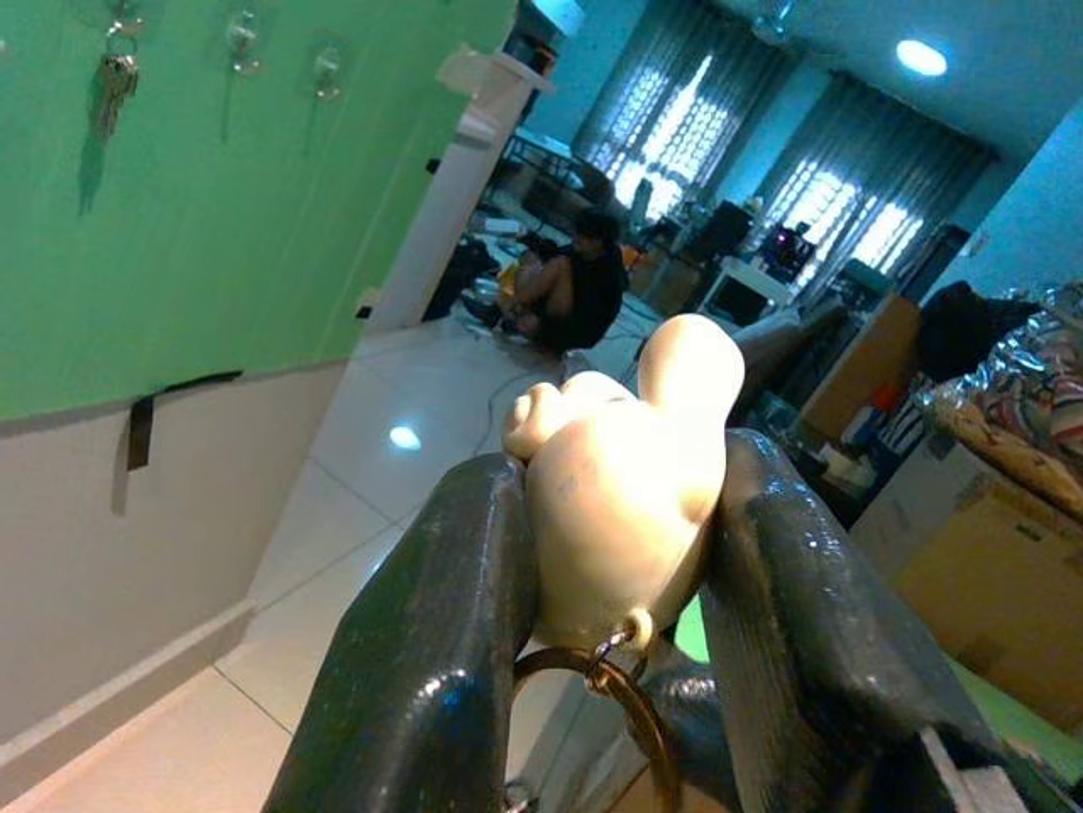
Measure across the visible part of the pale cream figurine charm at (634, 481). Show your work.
Actual span ≈ 2.5 cm
Edge pixels: (521, 460), (718, 498)
Span in pixels = √((718 - 521)² + (498 - 460)²) = 201 px
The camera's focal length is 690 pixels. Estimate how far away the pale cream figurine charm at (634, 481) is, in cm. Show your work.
Depth = focal length × actual span / span in pixels = 690 × 2.5 / 201 = 8.6 cm
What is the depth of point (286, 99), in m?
0.527
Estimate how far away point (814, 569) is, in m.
0.064
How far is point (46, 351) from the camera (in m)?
0.474
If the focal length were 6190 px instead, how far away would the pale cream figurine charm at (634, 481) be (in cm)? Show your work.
Depth = focal length × actual span / span in pixels = 6190 × 2.5 / 201 = 77.0 cm
